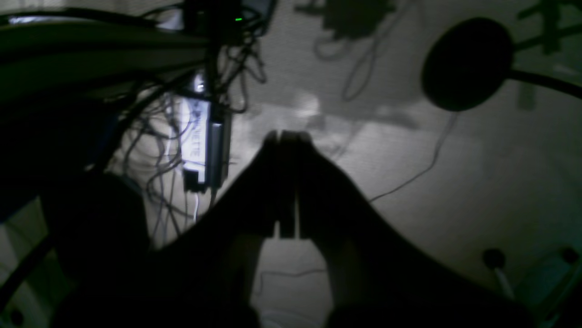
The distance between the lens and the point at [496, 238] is 85.1 cm.
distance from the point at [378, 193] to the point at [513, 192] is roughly 43.0 cm
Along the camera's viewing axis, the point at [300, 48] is 58.0 cm out.
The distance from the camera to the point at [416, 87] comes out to 62.7 cm.
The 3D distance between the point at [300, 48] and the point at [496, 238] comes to 90.4 cm.
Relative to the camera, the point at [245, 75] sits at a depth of 60.0 cm.
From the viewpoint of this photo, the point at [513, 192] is 77.2 cm away.
